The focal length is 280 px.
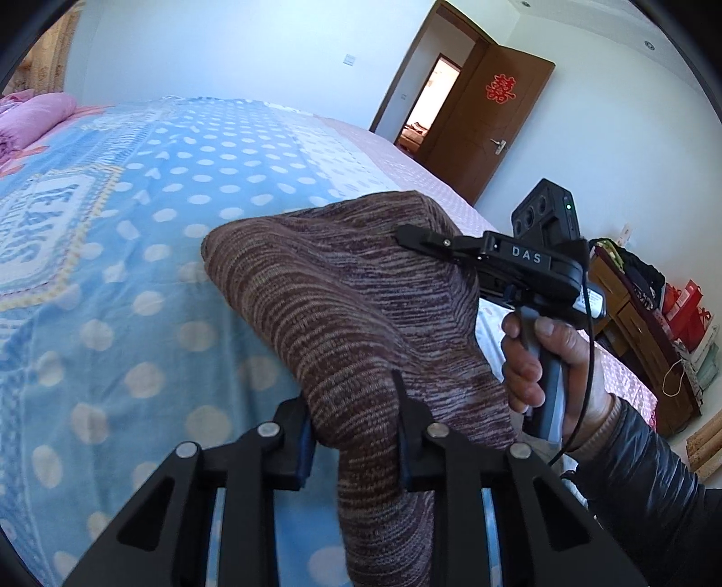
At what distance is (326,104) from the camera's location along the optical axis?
176.1cm

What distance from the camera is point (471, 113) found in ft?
6.407

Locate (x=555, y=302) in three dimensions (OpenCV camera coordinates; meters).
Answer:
(0.153, -0.003, 0.167)

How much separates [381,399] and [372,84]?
2.492 meters

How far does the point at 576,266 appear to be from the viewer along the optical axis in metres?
0.134

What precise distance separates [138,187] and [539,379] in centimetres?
50.7

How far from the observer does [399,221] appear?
8.42 inches

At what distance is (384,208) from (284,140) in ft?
1.733

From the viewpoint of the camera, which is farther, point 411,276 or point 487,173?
point 487,173

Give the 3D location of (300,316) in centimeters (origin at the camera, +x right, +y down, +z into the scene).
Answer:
(-2.1, 0.4, 11.1)

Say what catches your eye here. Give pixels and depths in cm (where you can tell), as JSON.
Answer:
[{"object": "blue polka-dot bed cover", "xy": [149, 253], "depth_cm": 21.7}, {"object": "wooden dresser", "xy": [641, 325]}, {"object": "brown striped knit garment", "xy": [343, 289]}, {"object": "open brown door", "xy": [488, 122], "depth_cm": 183.9}]

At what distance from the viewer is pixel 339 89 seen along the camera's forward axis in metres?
1.682

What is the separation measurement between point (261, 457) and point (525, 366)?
0.193m

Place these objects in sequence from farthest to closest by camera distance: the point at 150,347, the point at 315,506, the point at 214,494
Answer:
the point at 150,347 → the point at 315,506 → the point at 214,494

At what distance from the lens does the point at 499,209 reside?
6.643ft

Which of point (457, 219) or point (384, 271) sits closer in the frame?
point (384, 271)

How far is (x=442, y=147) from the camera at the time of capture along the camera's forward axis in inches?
92.36

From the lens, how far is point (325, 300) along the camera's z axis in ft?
0.388
